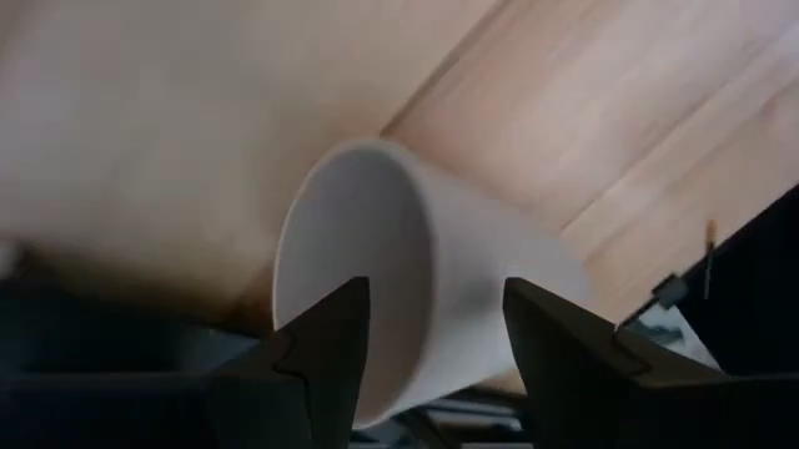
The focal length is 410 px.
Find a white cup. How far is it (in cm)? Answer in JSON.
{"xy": [476, 247], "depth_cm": 11.7}
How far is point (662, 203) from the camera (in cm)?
26.4
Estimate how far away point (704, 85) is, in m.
0.203
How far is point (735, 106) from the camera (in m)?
0.226
